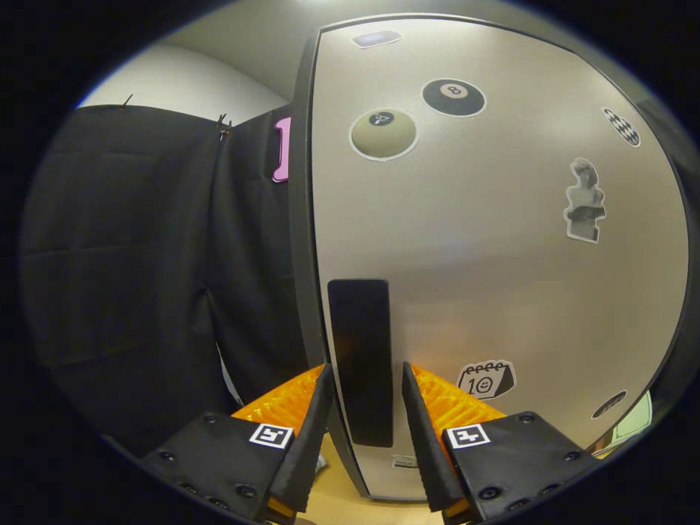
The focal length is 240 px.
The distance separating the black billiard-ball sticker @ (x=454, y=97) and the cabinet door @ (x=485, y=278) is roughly 5.5 inches.
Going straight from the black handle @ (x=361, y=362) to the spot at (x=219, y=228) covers 26.4 inches.
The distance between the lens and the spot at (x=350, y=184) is 5.6 inches.
